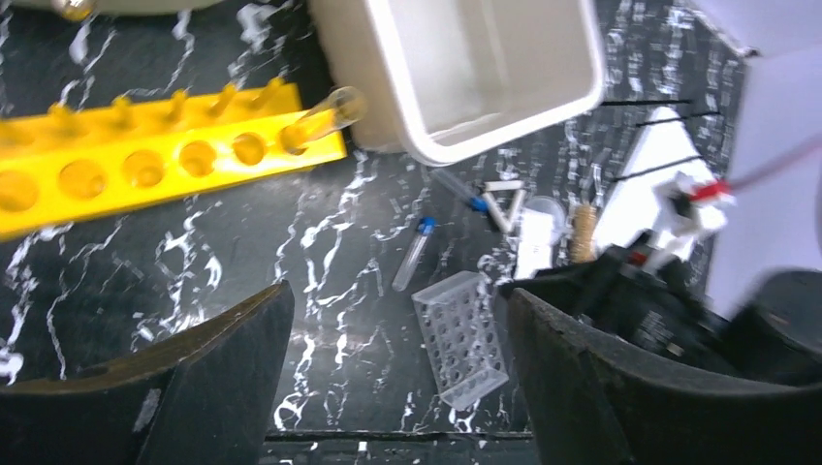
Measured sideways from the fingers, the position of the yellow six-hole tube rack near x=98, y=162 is 17 cm left.
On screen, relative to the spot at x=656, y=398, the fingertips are higher.
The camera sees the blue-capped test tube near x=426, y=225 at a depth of 45 cm.
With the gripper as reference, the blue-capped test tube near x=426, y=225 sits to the right.
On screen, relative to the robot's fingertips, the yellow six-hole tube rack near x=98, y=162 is higher.
